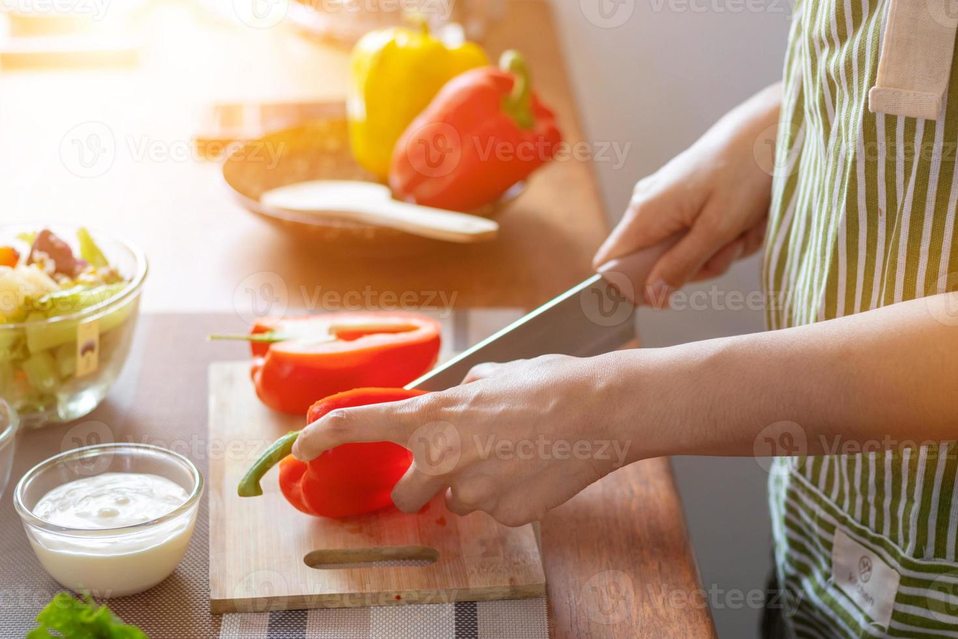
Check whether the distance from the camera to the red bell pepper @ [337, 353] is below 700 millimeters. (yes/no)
No.

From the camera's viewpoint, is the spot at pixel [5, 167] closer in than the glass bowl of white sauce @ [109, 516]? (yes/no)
No.

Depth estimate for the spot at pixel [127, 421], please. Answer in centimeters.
91.3

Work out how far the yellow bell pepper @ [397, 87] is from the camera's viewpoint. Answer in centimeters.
121.0

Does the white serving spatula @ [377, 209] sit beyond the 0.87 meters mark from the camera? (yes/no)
Yes.

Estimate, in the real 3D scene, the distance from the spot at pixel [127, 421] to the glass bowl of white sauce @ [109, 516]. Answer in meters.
0.143

